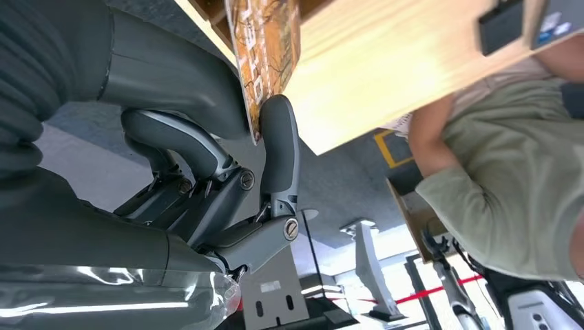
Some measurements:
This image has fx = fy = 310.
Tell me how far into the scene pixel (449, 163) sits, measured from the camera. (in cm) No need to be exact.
I'd estimate 67 cm.
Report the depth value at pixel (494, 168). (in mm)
It's 633 mm away.
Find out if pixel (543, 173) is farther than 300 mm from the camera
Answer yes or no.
yes
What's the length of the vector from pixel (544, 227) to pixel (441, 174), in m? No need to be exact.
That's roughly 0.20 m.
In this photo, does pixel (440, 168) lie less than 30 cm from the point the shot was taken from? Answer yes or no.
no
